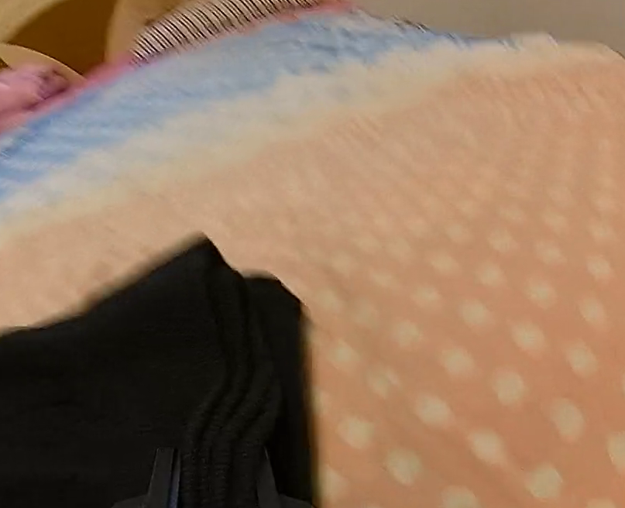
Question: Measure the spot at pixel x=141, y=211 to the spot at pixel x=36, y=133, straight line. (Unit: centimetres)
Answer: 81.5

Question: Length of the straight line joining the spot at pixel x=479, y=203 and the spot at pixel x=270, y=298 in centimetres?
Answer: 10.7

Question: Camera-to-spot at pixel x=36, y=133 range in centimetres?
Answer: 96.0

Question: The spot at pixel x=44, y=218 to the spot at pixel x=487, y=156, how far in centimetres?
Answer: 43.2

